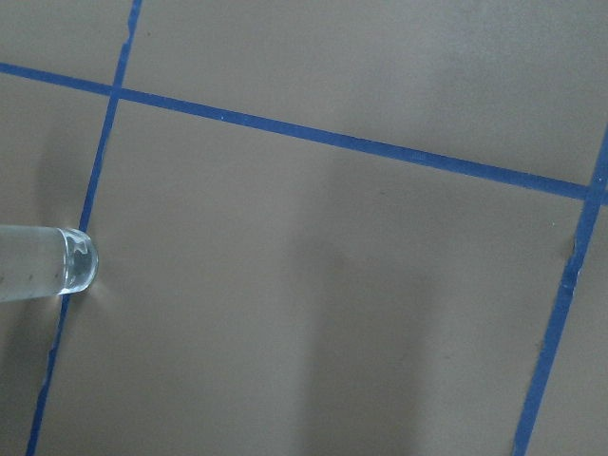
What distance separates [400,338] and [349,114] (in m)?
0.178

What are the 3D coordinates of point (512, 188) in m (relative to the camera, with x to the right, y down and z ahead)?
(0.149, -0.027, 0.315)

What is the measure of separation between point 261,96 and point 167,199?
12.2cm

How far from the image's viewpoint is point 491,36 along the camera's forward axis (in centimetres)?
32.0

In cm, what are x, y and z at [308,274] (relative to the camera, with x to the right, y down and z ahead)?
(0.3, 3.8, 35.4)

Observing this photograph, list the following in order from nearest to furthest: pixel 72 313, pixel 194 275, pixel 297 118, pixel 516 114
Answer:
pixel 516 114 < pixel 297 118 < pixel 194 275 < pixel 72 313

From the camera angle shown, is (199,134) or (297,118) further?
(199,134)

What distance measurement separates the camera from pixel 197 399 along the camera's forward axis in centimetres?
37.9

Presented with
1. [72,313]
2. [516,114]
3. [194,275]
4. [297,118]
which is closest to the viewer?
[516,114]

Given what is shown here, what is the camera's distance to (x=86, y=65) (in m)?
0.415

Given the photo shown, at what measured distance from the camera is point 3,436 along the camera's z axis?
43.4cm

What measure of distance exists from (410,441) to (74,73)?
43.9cm

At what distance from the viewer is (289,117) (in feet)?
1.182

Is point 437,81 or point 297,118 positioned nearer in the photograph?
point 437,81

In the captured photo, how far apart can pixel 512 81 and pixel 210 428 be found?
365mm

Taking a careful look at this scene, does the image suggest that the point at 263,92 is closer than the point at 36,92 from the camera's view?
Yes

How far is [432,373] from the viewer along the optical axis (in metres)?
0.328

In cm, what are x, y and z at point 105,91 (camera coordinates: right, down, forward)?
(-18.5, -12.6, 40.9)

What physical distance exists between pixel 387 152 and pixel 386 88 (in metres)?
0.049

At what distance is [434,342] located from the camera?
328 millimetres

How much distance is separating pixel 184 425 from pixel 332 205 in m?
0.230

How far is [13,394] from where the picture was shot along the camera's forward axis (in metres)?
0.432

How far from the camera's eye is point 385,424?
1.104 ft
